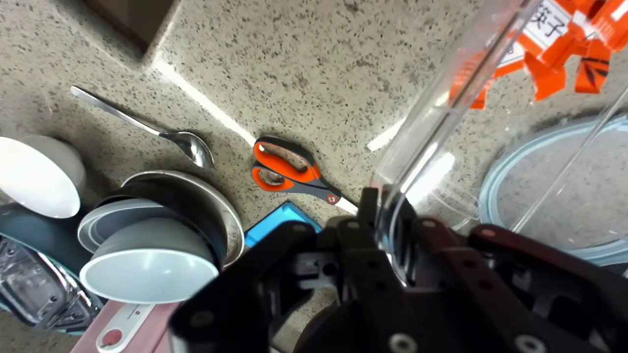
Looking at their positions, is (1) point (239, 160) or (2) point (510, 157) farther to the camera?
(1) point (239, 160)

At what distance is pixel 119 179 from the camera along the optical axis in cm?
49.5

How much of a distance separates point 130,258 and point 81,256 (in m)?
0.123

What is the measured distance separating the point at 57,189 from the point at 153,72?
0.655 feet

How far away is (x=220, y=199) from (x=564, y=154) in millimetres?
358

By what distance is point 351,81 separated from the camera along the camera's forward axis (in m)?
0.338

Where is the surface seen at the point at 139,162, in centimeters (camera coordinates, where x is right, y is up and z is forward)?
(-22.9, 2.0, 46.7)

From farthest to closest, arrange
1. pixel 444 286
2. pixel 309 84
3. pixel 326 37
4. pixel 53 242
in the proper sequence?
pixel 53 242 > pixel 309 84 > pixel 326 37 > pixel 444 286

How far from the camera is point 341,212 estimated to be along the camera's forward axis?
433 mm

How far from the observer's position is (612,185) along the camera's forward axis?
0.340 meters

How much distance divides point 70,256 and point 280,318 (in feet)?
1.547

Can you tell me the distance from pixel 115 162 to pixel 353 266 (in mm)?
471

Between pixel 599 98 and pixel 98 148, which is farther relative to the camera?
pixel 98 148

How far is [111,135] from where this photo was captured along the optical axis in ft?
1.473

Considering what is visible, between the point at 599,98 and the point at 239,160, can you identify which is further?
the point at 239,160

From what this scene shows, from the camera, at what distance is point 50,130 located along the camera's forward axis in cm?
46.7

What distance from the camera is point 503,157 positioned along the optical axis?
0.346 m

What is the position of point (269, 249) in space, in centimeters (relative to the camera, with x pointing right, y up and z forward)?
(-1.5, -2.3, 11.2)

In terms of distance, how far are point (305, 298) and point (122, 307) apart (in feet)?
1.437

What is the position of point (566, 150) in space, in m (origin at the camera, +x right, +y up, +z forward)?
(0.229, 0.024, 0.329)

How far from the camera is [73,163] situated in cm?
44.6

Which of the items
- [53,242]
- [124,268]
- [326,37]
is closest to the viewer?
[326,37]

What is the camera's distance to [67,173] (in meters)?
0.427
